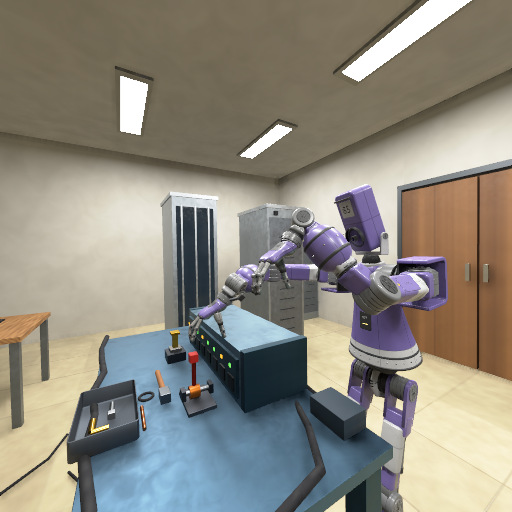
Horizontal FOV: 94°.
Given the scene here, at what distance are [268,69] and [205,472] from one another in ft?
10.201

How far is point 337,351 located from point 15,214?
17.429 ft

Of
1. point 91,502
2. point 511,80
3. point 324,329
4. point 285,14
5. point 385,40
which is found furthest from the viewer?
point 324,329

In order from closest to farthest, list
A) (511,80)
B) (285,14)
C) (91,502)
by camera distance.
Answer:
(91,502) < (285,14) < (511,80)

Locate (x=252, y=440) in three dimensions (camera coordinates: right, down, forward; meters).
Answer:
(-0.010, 0.535, 0.682)

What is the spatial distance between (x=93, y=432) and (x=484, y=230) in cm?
370.9

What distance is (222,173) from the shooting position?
5388mm

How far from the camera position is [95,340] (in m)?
3.879

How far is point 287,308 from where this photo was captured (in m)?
3.236

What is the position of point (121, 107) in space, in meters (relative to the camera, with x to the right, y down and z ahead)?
(-1.694, -1.870, 2.965)

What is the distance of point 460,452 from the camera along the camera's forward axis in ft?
5.397

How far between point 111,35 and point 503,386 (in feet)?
16.432

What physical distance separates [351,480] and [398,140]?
415.8 cm

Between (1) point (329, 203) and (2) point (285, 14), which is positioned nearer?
(2) point (285, 14)

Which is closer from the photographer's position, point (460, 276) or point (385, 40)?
point (385, 40)

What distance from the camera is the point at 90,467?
0.593m

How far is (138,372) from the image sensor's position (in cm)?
108.1

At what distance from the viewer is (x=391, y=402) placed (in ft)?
3.223

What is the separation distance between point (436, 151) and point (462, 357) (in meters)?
2.612

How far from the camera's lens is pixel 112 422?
759mm

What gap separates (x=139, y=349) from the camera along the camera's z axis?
4.392 feet

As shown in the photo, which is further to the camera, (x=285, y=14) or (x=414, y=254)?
(x=414, y=254)

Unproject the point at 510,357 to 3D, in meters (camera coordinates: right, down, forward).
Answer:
(2.694, 1.074, 2.492)
